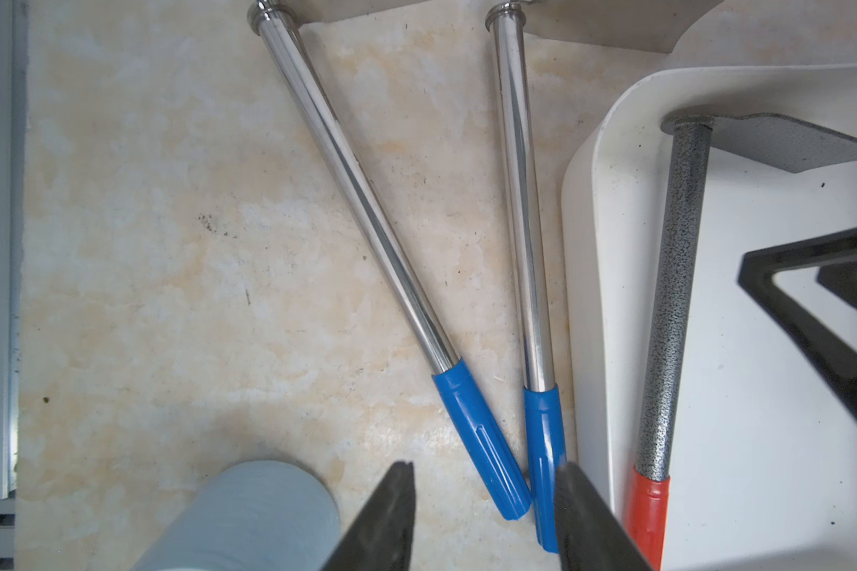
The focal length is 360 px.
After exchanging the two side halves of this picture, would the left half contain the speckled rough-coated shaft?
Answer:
yes
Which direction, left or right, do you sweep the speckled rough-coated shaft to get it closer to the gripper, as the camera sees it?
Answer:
left
